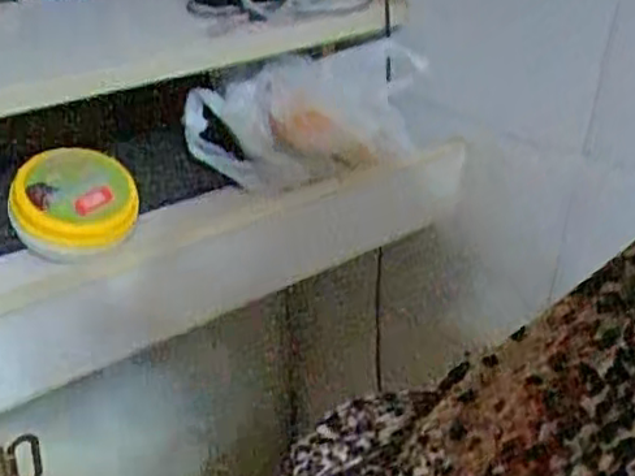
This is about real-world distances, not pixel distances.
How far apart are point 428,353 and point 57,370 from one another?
38.7cm

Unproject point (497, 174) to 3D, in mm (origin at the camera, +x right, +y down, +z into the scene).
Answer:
(159, -56, 722)

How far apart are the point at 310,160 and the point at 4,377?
288 mm

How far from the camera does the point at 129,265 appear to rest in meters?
0.539

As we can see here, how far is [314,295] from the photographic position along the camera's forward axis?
846 millimetres

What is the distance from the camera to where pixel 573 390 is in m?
0.273

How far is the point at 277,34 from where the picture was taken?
0.706 meters

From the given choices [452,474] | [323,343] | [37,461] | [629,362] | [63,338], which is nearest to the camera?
[629,362]

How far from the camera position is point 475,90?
2.340ft

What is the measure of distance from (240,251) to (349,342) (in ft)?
1.142

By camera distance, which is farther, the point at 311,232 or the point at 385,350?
the point at 385,350

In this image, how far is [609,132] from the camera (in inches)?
28.12

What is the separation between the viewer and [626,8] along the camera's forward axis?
67.6 cm

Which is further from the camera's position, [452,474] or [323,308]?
[323,308]

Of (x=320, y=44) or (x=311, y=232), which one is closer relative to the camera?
(x=311, y=232)

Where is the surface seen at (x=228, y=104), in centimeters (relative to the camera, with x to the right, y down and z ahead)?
(-7.4, -11.0, 67.0)

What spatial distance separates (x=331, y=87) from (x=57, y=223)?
9.95 inches

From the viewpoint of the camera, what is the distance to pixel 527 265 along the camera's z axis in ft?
2.497

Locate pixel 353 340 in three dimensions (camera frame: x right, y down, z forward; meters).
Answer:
(0.040, 0.114, 0.912)

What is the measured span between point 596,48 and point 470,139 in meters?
0.126

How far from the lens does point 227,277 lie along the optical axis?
1.928ft

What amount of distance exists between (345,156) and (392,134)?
0.165ft

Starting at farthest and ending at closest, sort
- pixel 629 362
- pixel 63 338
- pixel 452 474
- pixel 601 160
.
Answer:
pixel 601 160 → pixel 63 338 → pixel 452 474 → pixel 629 362
